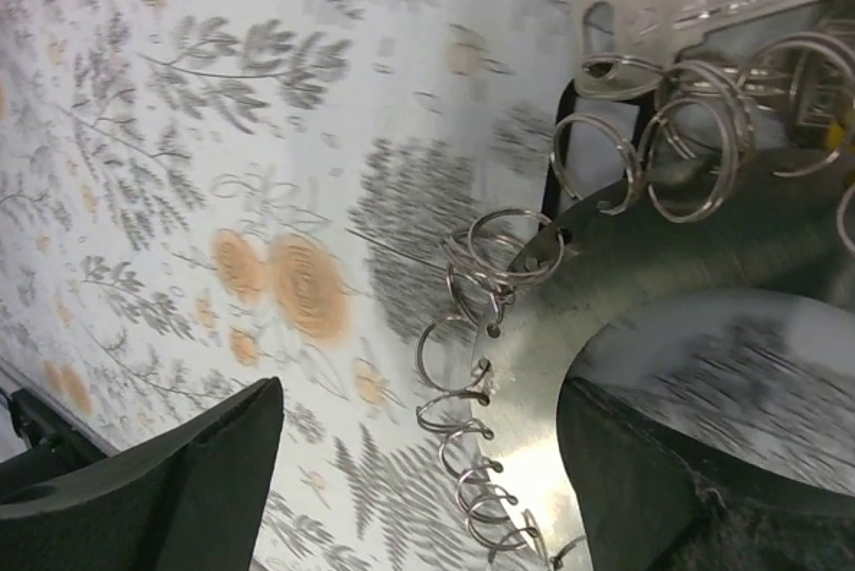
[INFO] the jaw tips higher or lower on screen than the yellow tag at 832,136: lower
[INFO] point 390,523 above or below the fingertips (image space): below
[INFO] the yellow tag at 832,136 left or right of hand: right
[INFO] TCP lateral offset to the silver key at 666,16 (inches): 1.9 to the right
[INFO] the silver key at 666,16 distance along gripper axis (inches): 1.3
